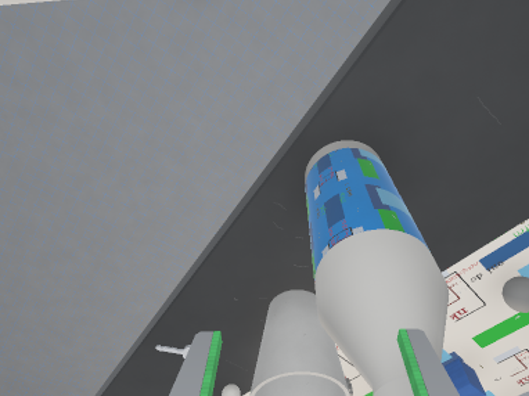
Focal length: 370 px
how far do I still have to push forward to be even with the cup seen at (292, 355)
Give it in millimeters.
About 96 mm along the axis.
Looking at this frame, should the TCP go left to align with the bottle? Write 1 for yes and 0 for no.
0
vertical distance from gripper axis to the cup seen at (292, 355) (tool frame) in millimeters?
That's 134 mm down, gripper frame.
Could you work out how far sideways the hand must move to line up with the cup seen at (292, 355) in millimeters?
6 mm left, more or less.
